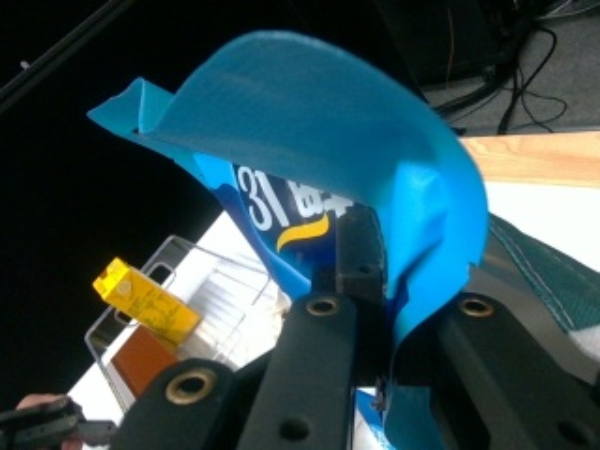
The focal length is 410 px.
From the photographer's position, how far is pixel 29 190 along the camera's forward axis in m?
1.113

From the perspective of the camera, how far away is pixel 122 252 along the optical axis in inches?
49.99

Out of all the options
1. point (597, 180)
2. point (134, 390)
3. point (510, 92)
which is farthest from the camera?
point (510, 92)

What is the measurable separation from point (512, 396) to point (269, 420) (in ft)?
0.101

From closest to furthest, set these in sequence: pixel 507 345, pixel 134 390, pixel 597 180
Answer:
pixel 507 345, pixel 597 180, pixel 134 390

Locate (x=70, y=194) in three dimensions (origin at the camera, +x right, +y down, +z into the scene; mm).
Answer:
(-625, -85, 1169)

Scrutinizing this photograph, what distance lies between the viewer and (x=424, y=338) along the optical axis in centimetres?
7.8

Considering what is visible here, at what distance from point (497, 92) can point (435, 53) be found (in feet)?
0.923

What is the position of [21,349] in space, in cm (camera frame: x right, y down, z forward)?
(-74.4, 33.5, 115.8)

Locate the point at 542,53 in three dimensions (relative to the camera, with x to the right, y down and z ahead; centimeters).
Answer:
(93.3, -66.1, 148.3)

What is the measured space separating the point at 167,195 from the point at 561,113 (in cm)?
127.6

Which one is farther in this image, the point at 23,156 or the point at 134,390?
the point at 23,156

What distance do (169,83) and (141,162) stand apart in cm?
25.6

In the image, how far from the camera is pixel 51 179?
1.136 metres

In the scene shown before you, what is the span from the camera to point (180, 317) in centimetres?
49.5

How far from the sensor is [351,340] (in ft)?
0.208

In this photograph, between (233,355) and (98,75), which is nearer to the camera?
(233,355)

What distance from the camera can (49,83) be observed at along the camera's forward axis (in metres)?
1.097

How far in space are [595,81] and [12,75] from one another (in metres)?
1.682

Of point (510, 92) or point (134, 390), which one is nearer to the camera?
point (134, 390)

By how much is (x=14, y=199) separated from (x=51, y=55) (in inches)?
15.03

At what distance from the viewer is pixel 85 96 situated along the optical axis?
1149mm

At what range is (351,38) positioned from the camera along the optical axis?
1.478m
